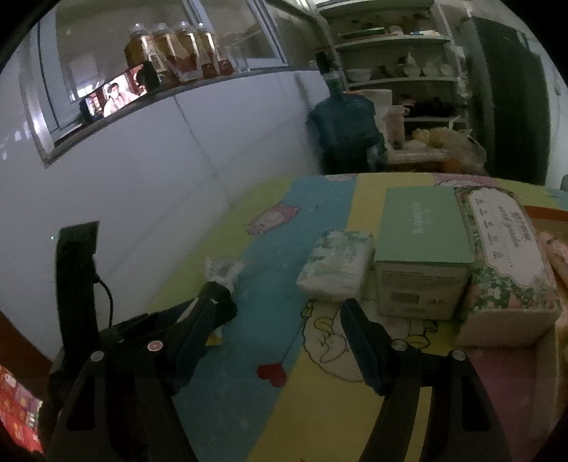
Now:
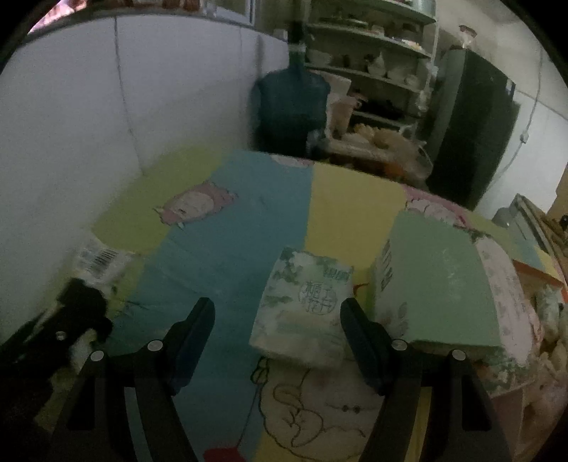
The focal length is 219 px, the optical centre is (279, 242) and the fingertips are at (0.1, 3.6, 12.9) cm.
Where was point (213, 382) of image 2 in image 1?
[273, 318]
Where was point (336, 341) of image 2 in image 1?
[353, 277]
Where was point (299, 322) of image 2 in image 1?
[328, 268]
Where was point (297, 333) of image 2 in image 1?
[326, 274]
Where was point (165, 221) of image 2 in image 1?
[250, 233]
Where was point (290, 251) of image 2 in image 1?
[328, 231]
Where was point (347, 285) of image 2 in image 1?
[365, 244]
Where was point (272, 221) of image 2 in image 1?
[323, 219]
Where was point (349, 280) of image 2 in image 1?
[367, 241]
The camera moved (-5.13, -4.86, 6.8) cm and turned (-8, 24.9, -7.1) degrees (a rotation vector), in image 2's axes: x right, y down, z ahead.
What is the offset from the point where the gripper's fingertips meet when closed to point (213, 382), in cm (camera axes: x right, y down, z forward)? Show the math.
Same point in image 1: (273, 318)
Lens distortion: too large to triangulate
Depth by eye ≈ 10.9 cm
Right of the camera ≈ -4.0 cm
Down from the camera ≈ 8.5 cm
Offset = (right, down, depth) - fingertips = (-4.0, 8.5, 10.9) - (0.1, 3.6, 12.9) = (-4.1, 4.9, -2.0) cm
Between the fingers? no
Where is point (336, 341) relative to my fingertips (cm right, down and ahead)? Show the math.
Same point in image 1: (353, 277)
Lens distortion: significant, but it mostly cancels in the depth
With the camera's turn undone = (353, 277) rotated by (8, -24.9, 7.1) degrees = (252, 247)
Parallax in y = 247 - 341 = -94 px
Pixels from centre = 247 - 242 = 5 px
Depth = (focal length · move down - pixels from centre · move ahead) / parallax = (219 · (-4.86) - 5 · 6.8) / (-94) = (-1064.34 - 34) / (-94) = -1098.34 / (-94) = 11.7 cm
Right of the camera ≈ 3.4 cm
Down from the camera ≈ 5.9 cm
Offset = (right, down, depth) - fingertips = (3.4, 5.9, 11.7) - (0.1, 3.6, 12.9) = (3.3, 2.3, -1.2) cm
Between the fingers? maybe
